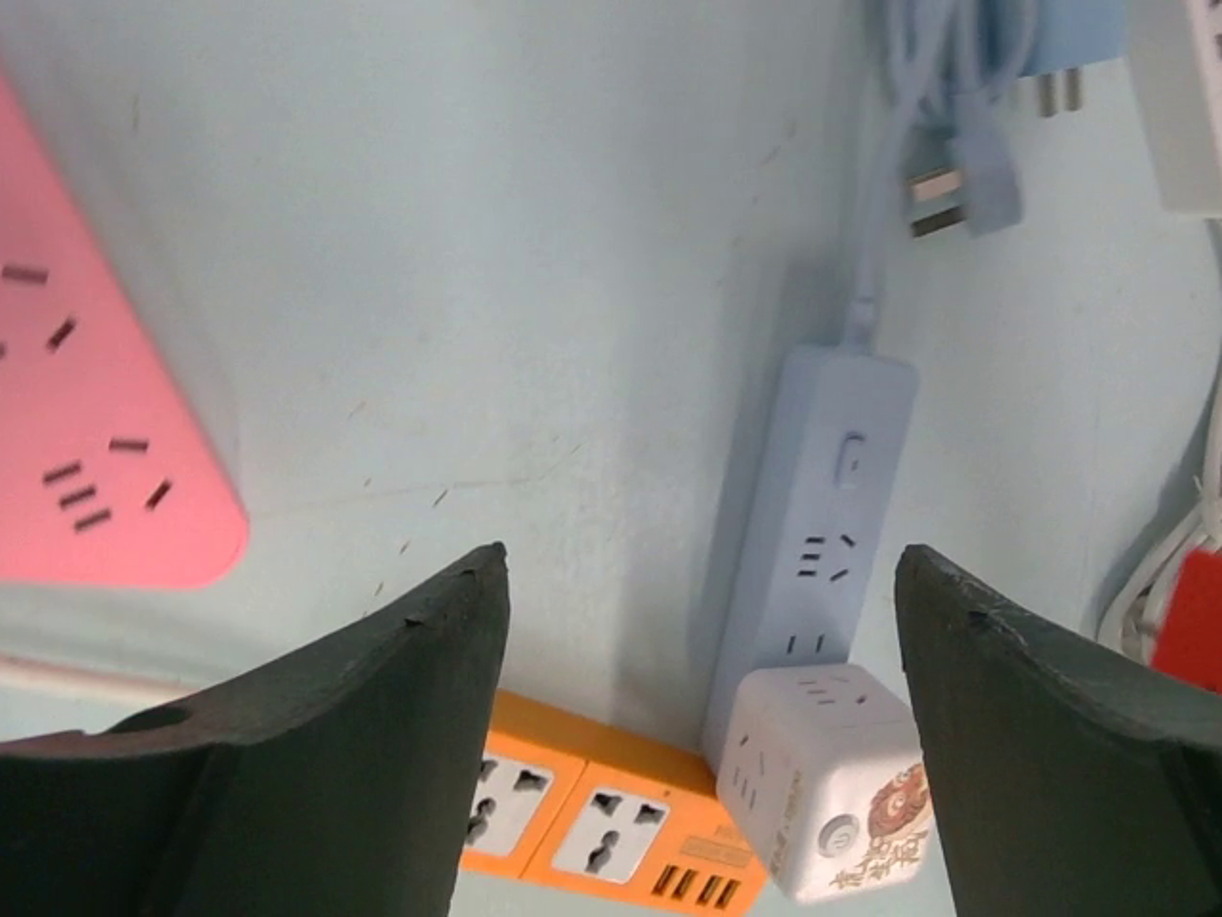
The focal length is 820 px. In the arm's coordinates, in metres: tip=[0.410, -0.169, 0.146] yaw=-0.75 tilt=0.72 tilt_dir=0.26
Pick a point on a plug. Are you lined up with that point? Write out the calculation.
Plug: pixel (820, 774)
Going straight down, the gripper lands at: (530, 415)
Error right in the picture: about 0.064 m
Error up in the picture: about -0.103 m
Picture right, in the arm's axes = (cos(yaw), sin(yaw)) = (cos(-0.75), sin(-0.75)) = (0.732, -0.682)
Picture up, in the arm's axes = (-sin(yaw), cos(yaw)) = (0.682, 0.732)
Move = error right * picture right + error up * picture up = 0.064 * (0.732, -0.682) + (-0.103) * (0.682, 0.732) = (-0.023, -0.119) m
New position = tip + move = (0.410, -0.169) + (-0.023, -0.119) = (0.387, -0.288) m
Length of the move = sqrt((-0.023)^2 + (-0.119)^2) = 0.121 m
Lined up (within 0.02 m)? 0.121 >= 0.02, so no
